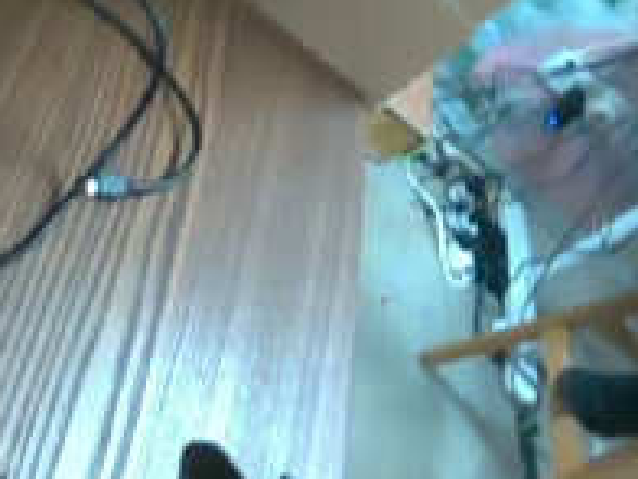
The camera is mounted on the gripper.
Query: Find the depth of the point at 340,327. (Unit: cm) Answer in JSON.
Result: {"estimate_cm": 71.1}
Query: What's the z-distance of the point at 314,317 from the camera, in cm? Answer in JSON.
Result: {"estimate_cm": 69.4}
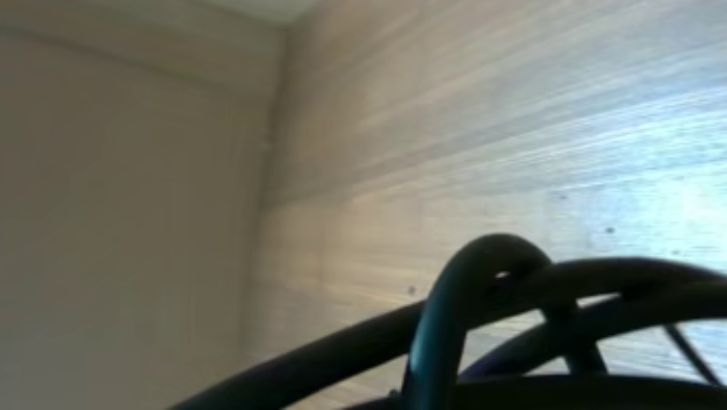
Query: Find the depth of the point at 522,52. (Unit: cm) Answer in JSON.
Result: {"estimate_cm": 49.2}
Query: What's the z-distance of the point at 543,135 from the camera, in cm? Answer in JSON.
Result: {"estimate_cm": 45.6}
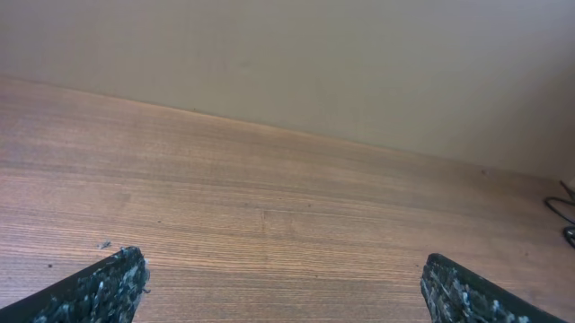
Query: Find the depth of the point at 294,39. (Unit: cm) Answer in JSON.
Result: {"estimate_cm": 55.1}
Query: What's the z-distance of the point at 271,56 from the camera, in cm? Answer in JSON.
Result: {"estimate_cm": 56.3}
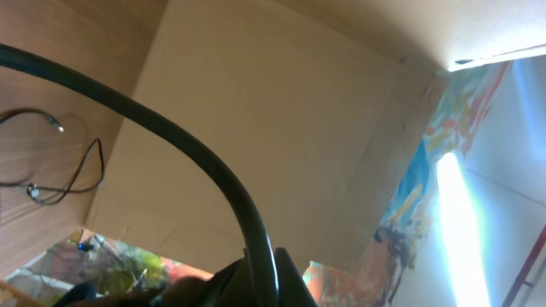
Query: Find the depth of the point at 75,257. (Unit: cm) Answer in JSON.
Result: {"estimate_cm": 220.6}
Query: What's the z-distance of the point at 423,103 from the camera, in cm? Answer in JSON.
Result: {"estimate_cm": 81.2}
